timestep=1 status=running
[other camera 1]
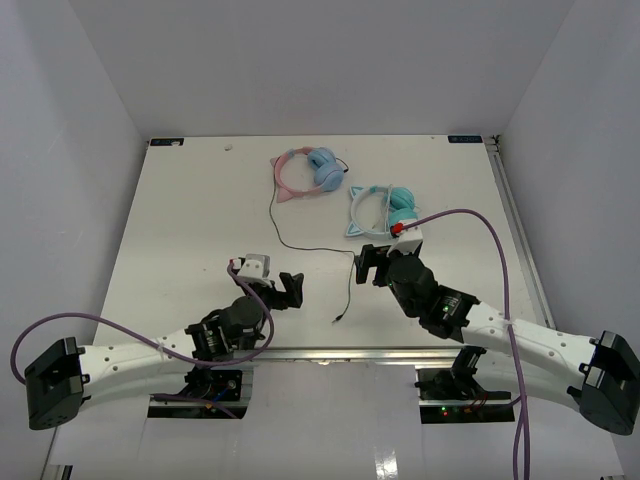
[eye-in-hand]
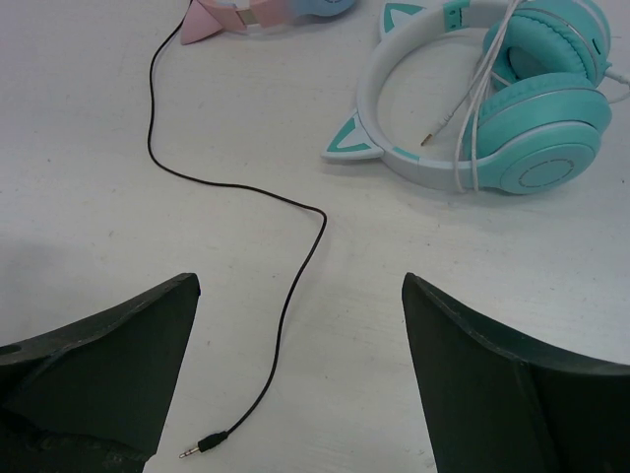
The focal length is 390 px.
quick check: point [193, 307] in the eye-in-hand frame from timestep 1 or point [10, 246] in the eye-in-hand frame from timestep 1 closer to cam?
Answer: point [193, 307] in the eye-in-hand frame from timestep 1
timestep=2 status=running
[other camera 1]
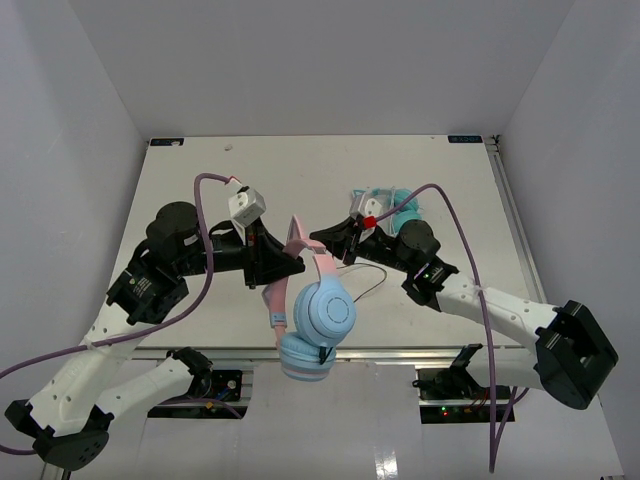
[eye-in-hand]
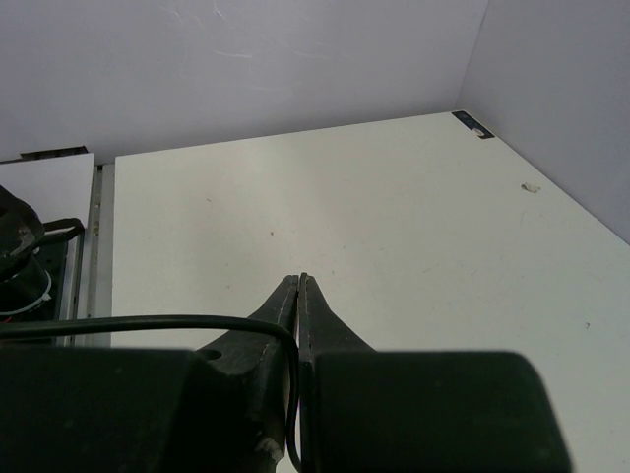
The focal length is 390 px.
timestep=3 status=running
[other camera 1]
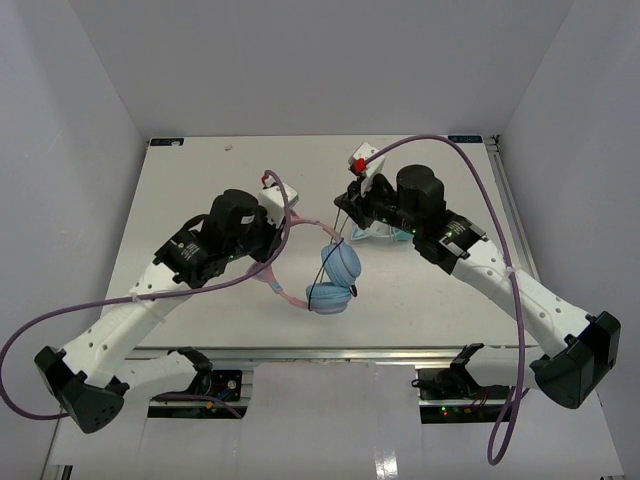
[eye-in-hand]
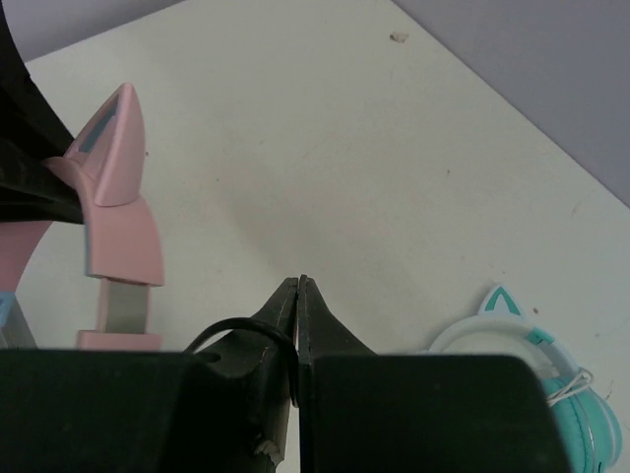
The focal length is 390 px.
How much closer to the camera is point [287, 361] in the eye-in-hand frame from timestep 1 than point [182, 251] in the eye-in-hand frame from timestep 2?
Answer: 22.2 cm
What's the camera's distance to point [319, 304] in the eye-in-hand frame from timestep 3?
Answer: 11.1 cm
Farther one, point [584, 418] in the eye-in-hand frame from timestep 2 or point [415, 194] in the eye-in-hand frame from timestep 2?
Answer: point [415, 194] in the eye-in-hand frame from timestep 2
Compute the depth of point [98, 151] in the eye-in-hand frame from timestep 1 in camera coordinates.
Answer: 38.9 cm
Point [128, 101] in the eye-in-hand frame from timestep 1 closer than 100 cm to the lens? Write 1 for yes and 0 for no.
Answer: 1
